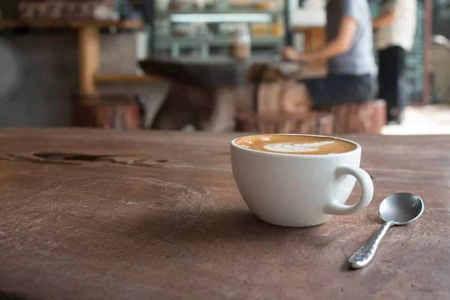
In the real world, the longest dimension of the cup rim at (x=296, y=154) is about 0.101m.
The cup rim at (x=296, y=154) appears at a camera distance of 0.564m.
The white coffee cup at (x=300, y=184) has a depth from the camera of 0.564m.
